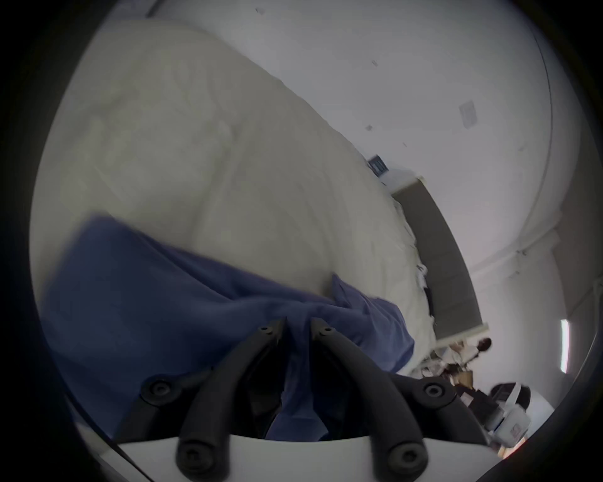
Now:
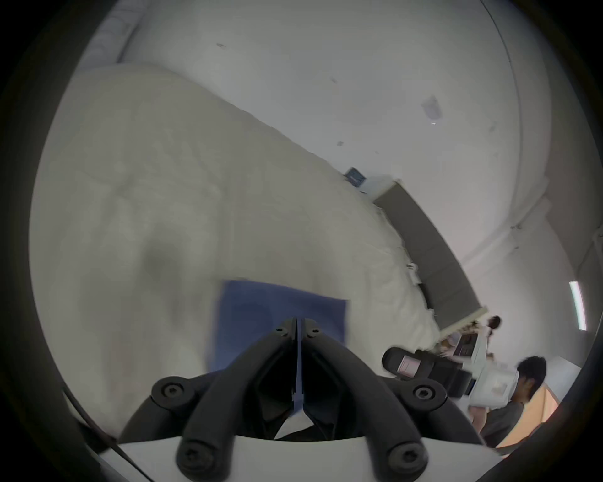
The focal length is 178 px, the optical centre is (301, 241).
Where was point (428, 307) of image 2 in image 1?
[430, 314]
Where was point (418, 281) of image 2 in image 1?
[425, 285]
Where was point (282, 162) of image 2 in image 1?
[308, 122]
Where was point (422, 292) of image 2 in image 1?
[426, 297]
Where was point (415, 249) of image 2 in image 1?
[426, 252]
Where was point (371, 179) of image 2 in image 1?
[394, 171]
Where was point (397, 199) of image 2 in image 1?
[416, 197]
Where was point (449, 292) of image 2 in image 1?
[453, 304]
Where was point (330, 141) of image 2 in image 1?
[358, 121]
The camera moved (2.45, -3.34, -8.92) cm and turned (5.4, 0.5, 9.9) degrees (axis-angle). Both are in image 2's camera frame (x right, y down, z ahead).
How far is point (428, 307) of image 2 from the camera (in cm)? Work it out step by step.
Same point in image 1: (430, 314)
Lens distortion: too large to triangulate
Depth ≈ 78.5 cm
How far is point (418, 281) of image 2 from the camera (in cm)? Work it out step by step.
Same point in image 1: (425, 285)
Lens distortion: too large to triangulate
Depth ≈ 90.4 cm
